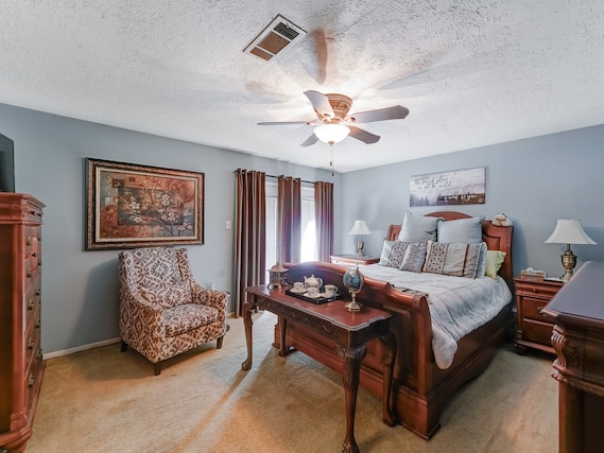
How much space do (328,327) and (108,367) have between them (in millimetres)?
2252

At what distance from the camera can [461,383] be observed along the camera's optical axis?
214cm

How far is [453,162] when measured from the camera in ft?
12.9

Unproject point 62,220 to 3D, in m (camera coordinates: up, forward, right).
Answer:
(0.06, 2.95, -2.38)

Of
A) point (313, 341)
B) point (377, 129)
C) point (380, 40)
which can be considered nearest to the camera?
point (380, 40)

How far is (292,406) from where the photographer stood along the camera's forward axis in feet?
6.74

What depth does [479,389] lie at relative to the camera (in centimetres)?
220

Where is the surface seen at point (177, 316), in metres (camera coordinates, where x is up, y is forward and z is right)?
(-0.85, 2.73, -1.16)

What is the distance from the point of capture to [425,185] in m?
4.23

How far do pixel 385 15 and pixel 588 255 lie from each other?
3260 mm

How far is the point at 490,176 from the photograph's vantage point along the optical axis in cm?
358

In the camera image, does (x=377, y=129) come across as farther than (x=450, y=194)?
No

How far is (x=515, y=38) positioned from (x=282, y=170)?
3.49m

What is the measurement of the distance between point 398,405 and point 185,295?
7.82ft

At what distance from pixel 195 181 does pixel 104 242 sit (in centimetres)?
122

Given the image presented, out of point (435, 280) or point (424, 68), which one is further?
point (435, 280)

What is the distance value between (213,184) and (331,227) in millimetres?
2319

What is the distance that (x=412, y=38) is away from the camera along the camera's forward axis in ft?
5.26

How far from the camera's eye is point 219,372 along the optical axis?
2555 millimetres

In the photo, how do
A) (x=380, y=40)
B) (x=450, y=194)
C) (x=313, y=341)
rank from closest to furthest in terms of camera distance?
(x=380, y=40)
(x=313, y=341)
(x=450, y=194)

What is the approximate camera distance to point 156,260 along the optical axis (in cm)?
319

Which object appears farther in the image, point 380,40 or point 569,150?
point 569,150

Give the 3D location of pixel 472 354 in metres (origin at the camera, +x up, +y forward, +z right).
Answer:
(-1.09, 2.32, 1.45)
